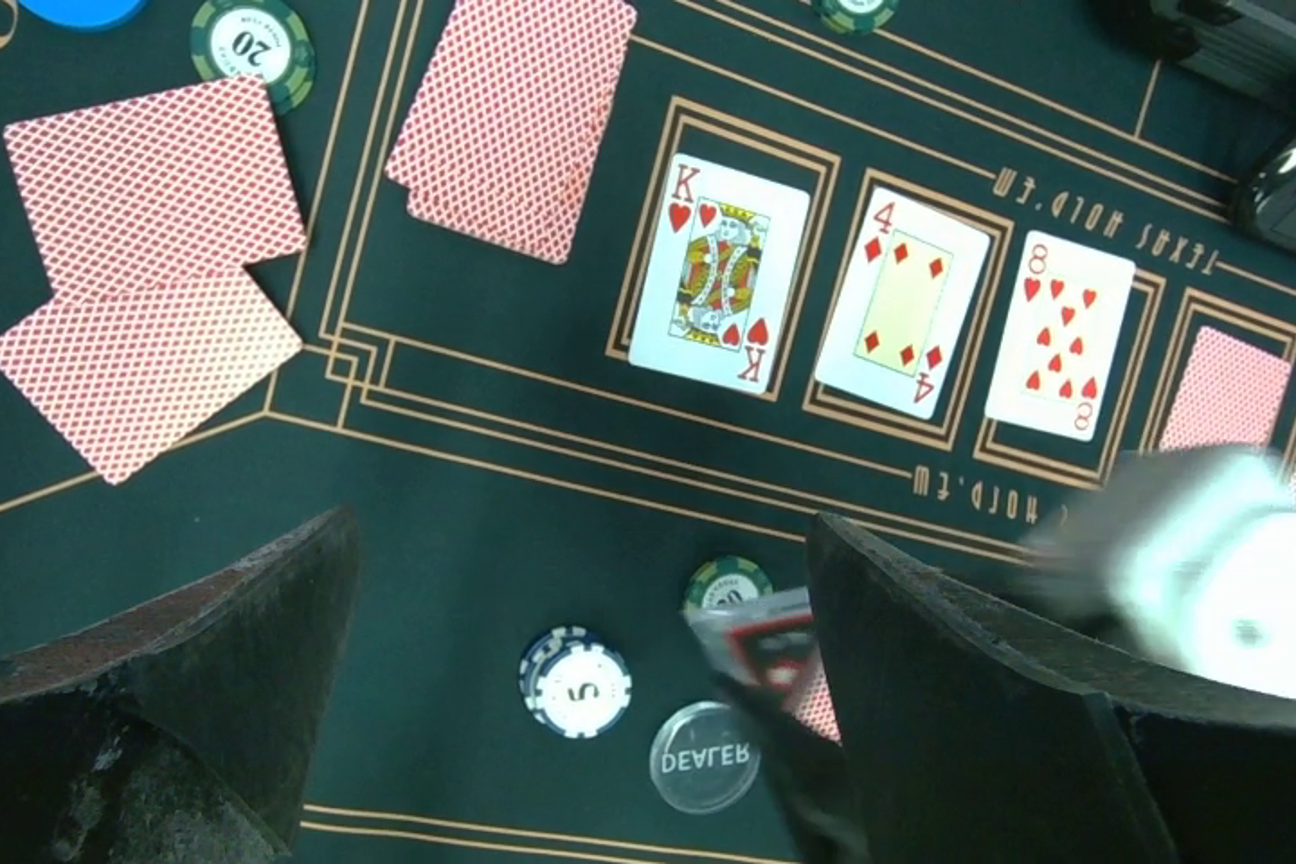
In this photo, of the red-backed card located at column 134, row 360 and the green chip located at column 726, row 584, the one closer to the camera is the red-backed card.
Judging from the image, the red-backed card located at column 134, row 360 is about 88 mm long.
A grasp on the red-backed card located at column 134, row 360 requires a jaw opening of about 54 mm.
